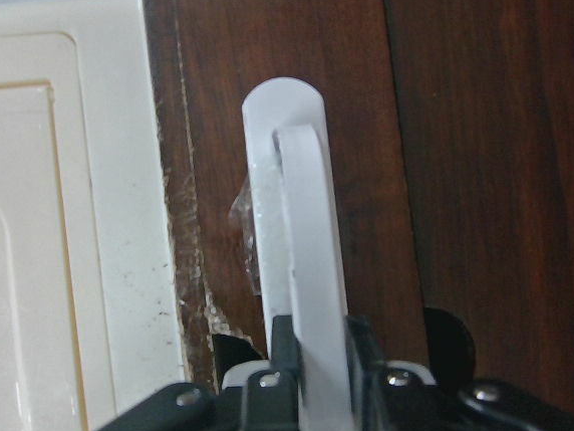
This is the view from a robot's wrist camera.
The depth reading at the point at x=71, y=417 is 7 inches.
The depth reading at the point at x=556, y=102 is 7 inches.
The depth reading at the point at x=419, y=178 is 7 inches.
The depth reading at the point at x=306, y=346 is 5 inches.
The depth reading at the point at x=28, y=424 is 7 inches.
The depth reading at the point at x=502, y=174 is 7 inches.
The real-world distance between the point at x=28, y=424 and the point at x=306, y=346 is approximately 5 inches.
